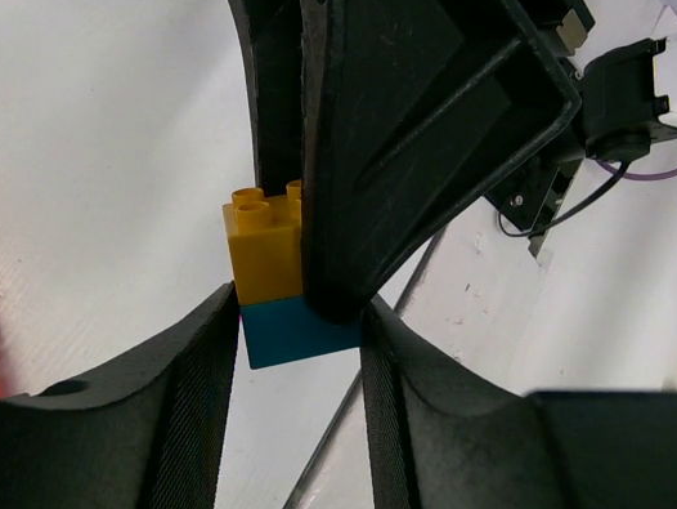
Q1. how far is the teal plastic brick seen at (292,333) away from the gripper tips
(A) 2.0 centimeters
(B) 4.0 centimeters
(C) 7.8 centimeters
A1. (A)

